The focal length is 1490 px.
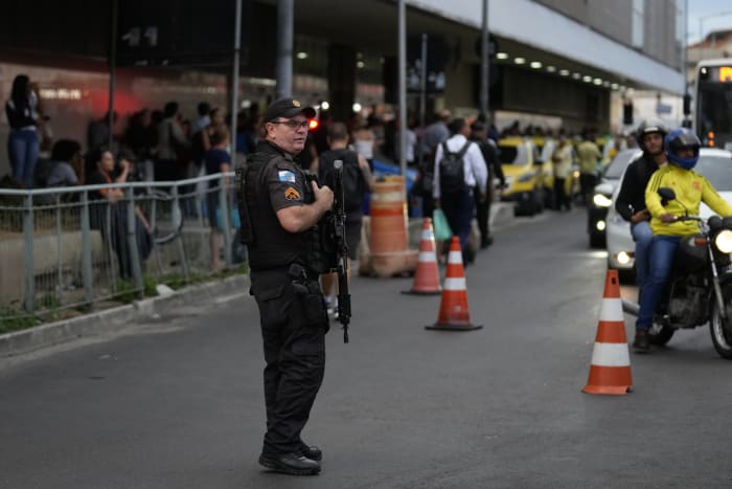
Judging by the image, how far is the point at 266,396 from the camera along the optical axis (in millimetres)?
7297

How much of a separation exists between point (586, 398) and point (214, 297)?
7.05 m

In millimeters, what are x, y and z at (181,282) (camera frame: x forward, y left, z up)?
(15461, 1909, -389)

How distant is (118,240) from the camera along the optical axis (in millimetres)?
14078

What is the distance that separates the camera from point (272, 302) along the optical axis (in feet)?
23.4

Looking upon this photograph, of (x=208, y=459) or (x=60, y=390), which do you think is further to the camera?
(x=60, y=390)

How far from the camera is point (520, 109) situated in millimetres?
49094

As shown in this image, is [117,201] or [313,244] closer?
[313,244]

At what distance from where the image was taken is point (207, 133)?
21875 millimetres

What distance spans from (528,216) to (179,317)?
18.5 meters

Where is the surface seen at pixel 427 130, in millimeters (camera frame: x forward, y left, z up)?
(27172, -1112, 2072)

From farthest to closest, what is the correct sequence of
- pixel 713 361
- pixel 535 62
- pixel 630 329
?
1. pixel 535 62
2. pixel 630 329
3. pixel 713 361

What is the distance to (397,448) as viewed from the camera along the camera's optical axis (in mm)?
7660

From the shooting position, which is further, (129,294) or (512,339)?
(129,294)

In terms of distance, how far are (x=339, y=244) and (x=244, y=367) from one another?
3.74 m

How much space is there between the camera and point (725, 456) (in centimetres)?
738

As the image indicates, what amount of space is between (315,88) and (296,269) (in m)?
26.4

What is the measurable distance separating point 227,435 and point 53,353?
3.90m

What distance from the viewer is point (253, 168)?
7.18 meters

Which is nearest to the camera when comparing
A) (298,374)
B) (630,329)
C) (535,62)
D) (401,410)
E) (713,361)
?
(298,374)

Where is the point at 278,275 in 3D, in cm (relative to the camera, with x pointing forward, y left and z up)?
(714, 42, -15)

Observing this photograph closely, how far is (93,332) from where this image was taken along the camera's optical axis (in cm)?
1287

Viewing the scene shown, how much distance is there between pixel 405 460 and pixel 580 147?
26972 mm
